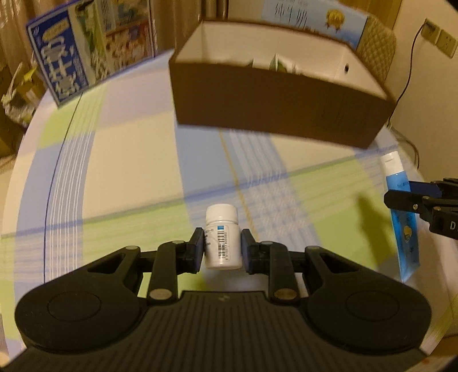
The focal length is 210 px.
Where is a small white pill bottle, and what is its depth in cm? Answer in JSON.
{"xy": [221, 240], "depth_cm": 14.0}
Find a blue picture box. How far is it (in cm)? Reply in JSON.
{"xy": [85, 54], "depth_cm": 32.8}
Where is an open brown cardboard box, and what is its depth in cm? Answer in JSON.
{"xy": [274, 105], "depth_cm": 28.2}
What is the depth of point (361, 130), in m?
0.293
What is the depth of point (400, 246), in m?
0.158
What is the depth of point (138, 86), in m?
0.400
